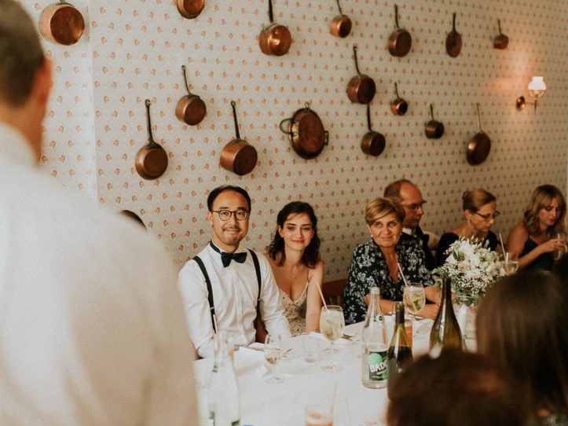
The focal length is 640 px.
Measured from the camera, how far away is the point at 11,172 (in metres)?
0.80

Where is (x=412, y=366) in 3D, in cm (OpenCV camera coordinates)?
(22, 26, 111)

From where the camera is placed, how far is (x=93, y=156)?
3337 millimetres

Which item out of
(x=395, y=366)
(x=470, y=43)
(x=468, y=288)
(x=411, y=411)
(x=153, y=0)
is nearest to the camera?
(x=411, y=411)

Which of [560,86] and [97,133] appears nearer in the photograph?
[97,133]

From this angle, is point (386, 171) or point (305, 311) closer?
point (305, 311)

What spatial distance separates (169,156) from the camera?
11.9ft

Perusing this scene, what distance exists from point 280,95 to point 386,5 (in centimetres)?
123

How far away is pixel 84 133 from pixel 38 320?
2.75 m

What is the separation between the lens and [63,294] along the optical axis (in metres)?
0.77

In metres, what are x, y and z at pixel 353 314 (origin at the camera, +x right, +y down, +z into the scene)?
(0.40, 0.59, 3.74)

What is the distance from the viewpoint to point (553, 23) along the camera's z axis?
20.5 feet

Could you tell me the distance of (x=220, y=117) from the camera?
383 cm

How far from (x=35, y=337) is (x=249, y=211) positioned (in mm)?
2663

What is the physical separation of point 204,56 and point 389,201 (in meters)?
1.37

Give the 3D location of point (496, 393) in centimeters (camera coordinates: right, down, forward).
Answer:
(33, 28, 103)

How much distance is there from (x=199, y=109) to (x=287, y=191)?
0.87 metres

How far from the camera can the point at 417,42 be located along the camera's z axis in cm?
498

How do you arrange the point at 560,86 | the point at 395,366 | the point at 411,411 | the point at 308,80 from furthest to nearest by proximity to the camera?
the point at 560,86 → the point at 308,80 → the point at 395,366 → the point at 411,411

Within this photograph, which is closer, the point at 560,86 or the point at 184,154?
the point at 184,154

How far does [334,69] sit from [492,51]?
6.38 ft

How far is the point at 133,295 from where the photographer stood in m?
0.81

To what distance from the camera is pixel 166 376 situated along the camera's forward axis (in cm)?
87
